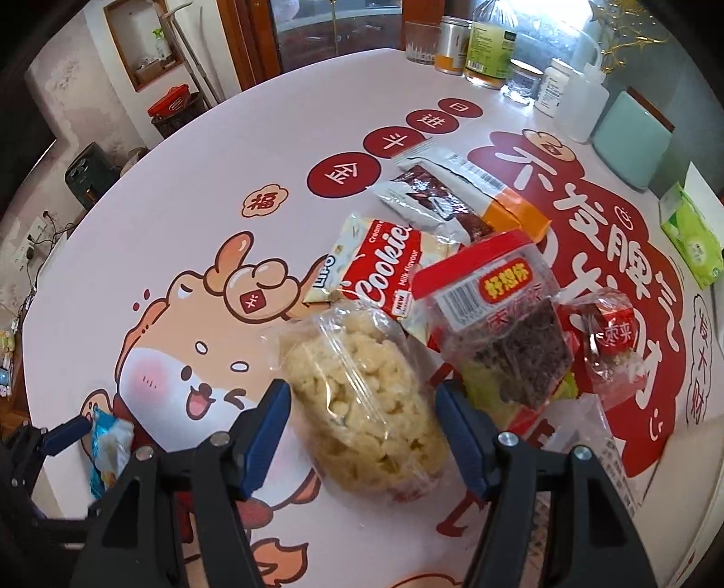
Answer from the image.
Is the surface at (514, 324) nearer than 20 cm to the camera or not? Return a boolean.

True

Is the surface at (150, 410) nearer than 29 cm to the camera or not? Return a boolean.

True

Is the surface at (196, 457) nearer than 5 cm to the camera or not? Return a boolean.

False

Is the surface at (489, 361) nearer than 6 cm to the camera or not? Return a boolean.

False

